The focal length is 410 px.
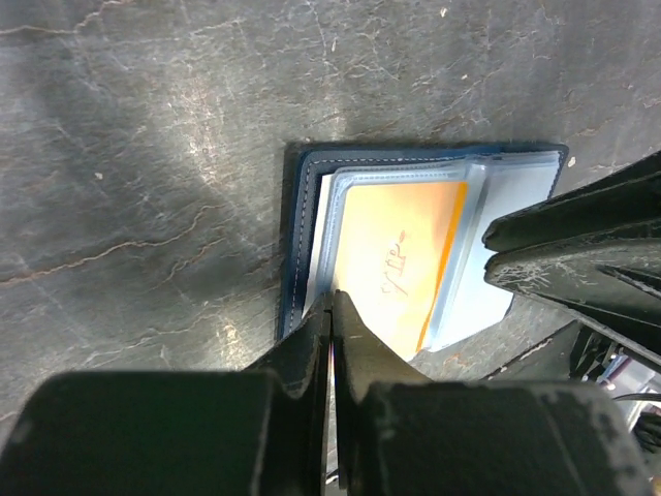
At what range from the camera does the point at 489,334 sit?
25.8 cm

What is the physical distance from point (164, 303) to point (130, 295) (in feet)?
0.034

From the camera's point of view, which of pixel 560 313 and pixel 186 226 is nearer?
pixel 186 226

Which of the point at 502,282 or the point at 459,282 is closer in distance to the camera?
the point at 502,282

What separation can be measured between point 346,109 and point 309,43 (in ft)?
0.076

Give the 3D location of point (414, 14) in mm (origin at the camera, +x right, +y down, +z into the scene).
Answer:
(25, -74, 128)

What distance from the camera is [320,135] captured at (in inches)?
5.00

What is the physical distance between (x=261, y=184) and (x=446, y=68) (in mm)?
80

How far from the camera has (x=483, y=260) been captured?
194mm

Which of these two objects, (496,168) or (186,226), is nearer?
(186,226)

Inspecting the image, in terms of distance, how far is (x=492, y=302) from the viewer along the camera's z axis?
8.76 inches

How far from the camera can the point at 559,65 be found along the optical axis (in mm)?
182

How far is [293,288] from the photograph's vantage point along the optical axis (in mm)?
144

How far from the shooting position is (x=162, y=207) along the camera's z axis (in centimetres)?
10.9

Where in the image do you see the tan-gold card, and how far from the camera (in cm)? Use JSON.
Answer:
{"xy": [398, 248], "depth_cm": 15.7}

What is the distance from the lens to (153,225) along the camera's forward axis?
0.359 ft

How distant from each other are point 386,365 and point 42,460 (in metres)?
0.062

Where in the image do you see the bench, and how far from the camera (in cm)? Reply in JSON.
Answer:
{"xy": [155, 124], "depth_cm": 9.9}

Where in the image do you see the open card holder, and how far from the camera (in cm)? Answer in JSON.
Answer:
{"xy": [300, 207], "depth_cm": 13.1}

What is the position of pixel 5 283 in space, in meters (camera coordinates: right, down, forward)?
(-0.079, 0.008, 0.095)
